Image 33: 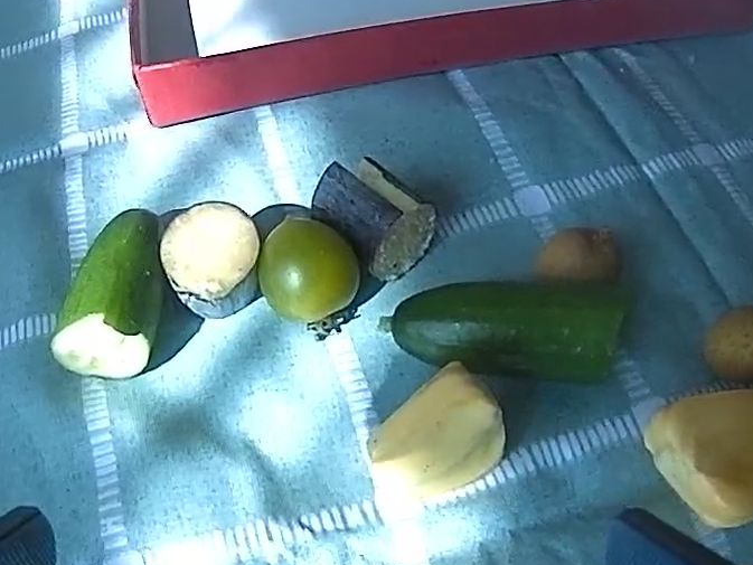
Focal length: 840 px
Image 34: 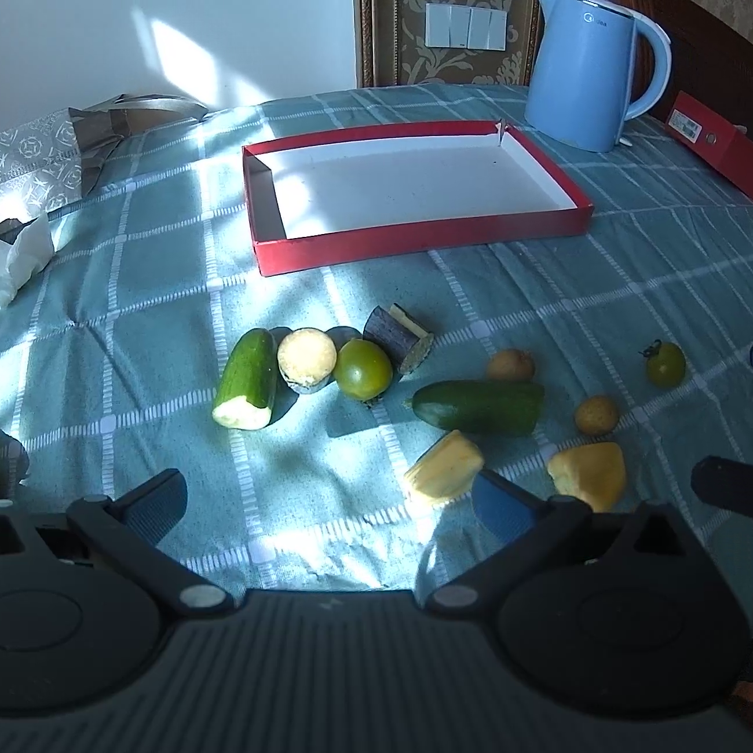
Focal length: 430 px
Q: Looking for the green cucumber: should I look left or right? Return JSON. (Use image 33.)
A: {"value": "right"}
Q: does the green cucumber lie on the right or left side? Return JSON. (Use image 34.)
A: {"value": "left"}
